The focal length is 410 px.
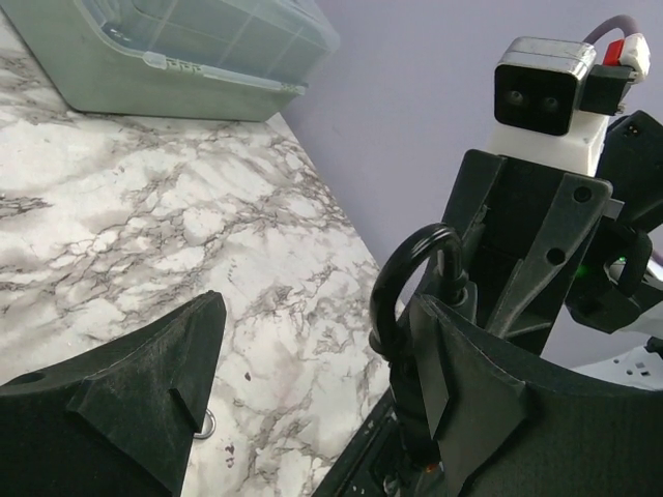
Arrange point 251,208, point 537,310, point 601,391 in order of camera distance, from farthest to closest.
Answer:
point 251,208 > point 537,310 > point 601,391

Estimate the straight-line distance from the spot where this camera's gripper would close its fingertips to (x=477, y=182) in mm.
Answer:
122

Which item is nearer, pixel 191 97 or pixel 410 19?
pixel 191 97

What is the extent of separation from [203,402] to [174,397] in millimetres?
26

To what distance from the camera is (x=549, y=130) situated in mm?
217

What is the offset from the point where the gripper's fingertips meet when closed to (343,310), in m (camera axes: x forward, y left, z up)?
(0.506, -0.020, -0.072)

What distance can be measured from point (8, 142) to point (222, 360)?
0.293 m

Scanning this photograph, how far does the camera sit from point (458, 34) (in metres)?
0.725

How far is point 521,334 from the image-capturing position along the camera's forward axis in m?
0.215

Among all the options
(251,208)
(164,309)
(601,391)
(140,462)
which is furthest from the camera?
(251,208)

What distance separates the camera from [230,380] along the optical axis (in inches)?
16.68

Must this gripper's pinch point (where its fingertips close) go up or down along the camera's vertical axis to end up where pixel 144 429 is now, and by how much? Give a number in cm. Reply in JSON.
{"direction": "down", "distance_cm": 2.0}

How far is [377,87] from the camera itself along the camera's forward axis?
80.9 centimetres

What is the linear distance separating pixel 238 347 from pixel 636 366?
45.0 cm

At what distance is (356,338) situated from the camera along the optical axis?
0.641 m

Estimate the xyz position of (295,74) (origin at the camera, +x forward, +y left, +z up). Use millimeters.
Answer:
(681, 66, 302)

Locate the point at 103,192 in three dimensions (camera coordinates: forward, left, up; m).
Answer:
(0.429, 0.247, 0.065)

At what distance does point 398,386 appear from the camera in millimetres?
157

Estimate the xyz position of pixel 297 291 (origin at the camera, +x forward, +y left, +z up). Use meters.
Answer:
(0.592, 0.054, -0.055)

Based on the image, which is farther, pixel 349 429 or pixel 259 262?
pixel 259 262

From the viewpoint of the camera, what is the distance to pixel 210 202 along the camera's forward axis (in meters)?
0.553

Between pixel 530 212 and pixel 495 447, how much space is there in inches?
6.70

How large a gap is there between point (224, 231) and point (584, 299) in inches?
16.41

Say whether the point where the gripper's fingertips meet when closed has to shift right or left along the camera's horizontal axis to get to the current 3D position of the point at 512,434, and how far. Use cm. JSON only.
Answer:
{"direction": "right", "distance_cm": 3.7}

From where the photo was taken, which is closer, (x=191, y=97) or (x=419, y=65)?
(x=191, y=97)

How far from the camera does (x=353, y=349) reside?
2.031ft

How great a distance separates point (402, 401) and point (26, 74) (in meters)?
0.518
